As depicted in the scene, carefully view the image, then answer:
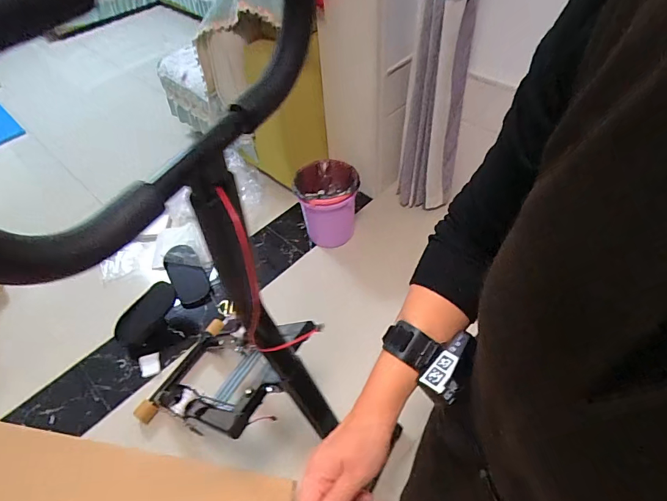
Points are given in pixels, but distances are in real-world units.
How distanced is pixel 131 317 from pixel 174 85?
1.223m

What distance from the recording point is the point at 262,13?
130.3 centimetres

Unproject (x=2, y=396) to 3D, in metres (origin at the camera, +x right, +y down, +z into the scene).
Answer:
(-1.447, 0.636, 1.791)

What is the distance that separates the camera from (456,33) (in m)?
1.246

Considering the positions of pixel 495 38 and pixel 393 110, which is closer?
pixel 495 38

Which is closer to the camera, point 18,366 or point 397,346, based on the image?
point 397,346

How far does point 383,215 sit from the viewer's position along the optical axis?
5.923 ft

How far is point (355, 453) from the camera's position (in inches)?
14.91

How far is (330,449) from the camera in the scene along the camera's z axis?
1.257 feet

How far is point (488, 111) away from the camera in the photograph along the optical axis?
1.589 meters

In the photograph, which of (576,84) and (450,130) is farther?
(450,130)

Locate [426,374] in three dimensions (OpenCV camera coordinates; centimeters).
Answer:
(8.7, 11.5, 38.1)

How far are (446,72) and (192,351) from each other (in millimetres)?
1281

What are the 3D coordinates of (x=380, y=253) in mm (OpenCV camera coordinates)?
(209, 12, 1810)

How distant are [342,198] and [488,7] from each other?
75.6 centimetres

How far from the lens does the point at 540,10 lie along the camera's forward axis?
145.4 centimetres

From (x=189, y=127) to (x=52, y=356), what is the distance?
1.325 m

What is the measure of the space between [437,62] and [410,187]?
521 mm

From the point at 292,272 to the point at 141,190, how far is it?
4.335 feet

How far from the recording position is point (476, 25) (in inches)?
50.17

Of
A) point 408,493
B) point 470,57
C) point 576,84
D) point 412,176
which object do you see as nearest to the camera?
point 576,84

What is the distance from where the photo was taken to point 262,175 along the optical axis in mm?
2010

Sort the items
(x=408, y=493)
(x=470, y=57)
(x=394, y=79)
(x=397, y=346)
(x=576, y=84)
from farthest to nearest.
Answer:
(x=394, y=79), (x=470, y=57), (x=408, y=493), (x=397, y=346), (x=576, y=84)
